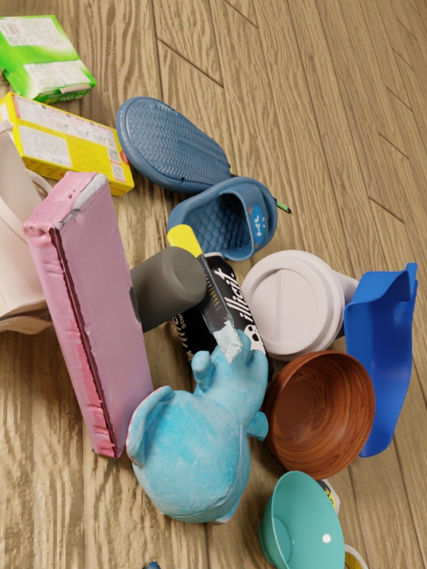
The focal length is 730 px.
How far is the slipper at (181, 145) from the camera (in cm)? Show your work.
Opposite edges: (124, 101), (224, 181)
Real size across the view ≈ 15.4 cm
Size in pixels = √((224 - 124)² + (181 - 101)²) = 128 px
Depth = focal length × real size / size in pixels = 730 × 15.4 / 128 = 87.8 cm
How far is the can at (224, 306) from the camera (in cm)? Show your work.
Opposite edges: (213, 252), (253, 348)
Real size across the view ≈ 11.1 cm
Size in pixels = √((253 - 213)² + (348 - 252)²) = 104 px
Depth = focal length × real size / size in pixels = 730 × 11.1 / 104 = 77.9 cm
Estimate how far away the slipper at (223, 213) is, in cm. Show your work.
Opposite edges: (168, 218), (277, 218)
Real size across the view ≈ 13.3 cm
Size in pixels = 277 - 168 = 109 px
Depth = focal length × real size / size in pixels = 730 × 13.3 / 109 = 89.1 cm
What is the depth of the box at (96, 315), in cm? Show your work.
Opposite edges: (56, 184), (123, 452)
Real size across the view ≈ 22.4 cm
Size in pixels = √((123 - 56)² + (452 - 184)²) = 276 px
Depth = focal length × real size / size in pixels = 730 × 22.4 / 276 = 59.2 cm
